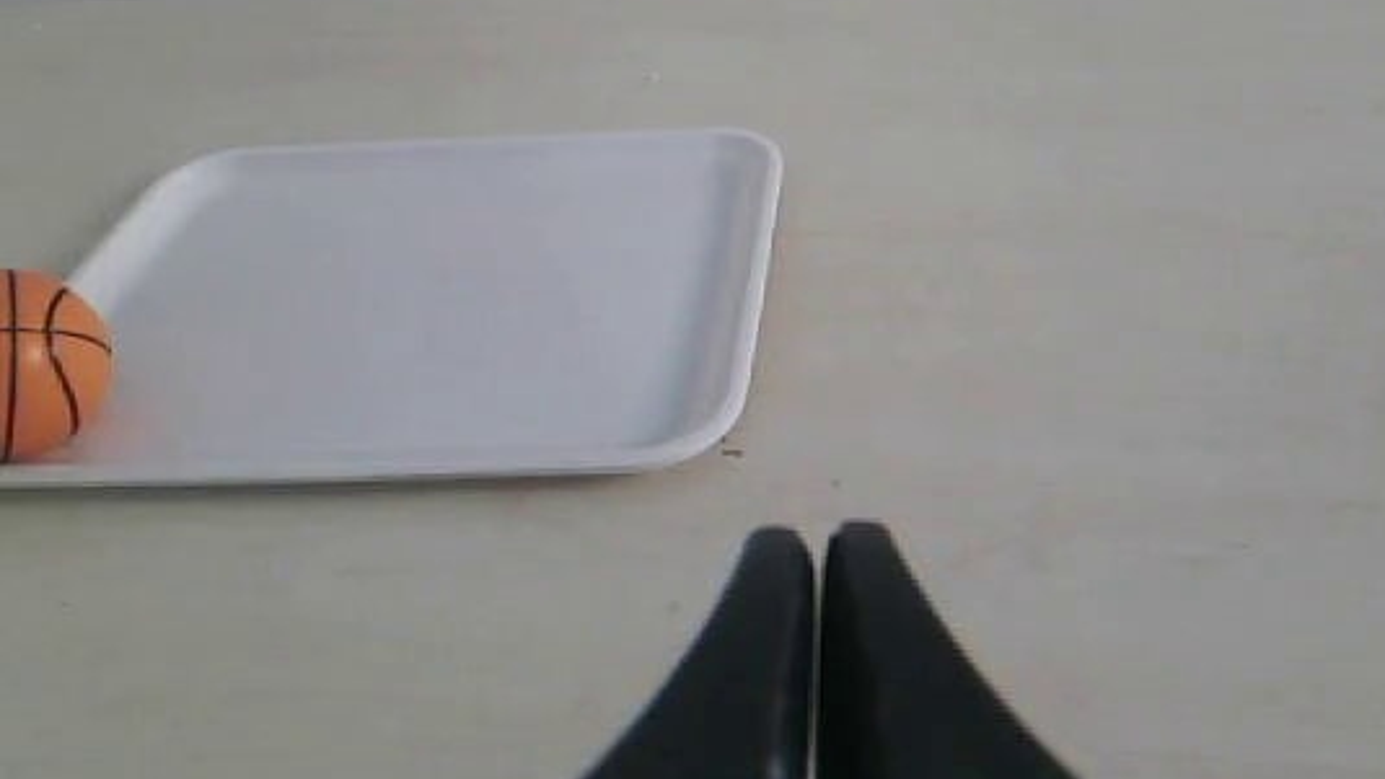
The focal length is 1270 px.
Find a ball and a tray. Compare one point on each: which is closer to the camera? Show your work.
Ball: pixel (45, 361), depth ≈ 38.9 cm
Tray: pixel (438, 306), depth ≈ 45.9 cm
Compare the depths: 38.9 < 45.9
Answer: ball
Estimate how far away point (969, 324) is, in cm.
42.1
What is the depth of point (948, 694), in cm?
8.6
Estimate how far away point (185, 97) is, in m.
0.62
